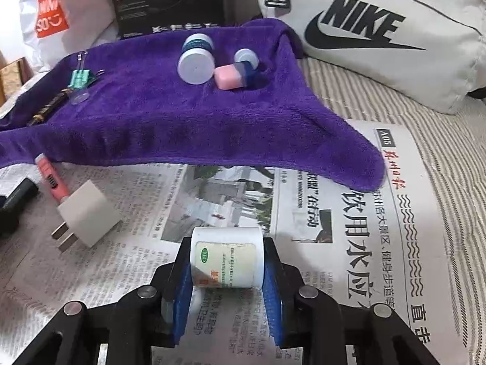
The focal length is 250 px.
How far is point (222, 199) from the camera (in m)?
0.15
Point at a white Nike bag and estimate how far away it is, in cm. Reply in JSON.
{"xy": [389, 11], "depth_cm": 17.5}
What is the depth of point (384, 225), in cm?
12.6
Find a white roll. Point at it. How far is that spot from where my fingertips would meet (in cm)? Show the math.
Where the fingertips would meet: pixel (230, 250), depth ~ 12.9 cm
White roll: pixel (226, 257), depth ~ 10.0 cm
Forward = object depth - fingertip depth = 10.0 - 12.9 = -2.9 cm
Right of the fingertips ~ -0.2 cm
Down from the fingertips ~ -0.5 cm
Distance = sqrt(forward**2 + right**2 + down**2) = sqrt((-2.9)**2 + (-0.2)**2 + (-0.5)**2) = 2.9 cm
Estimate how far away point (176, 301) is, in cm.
7.4
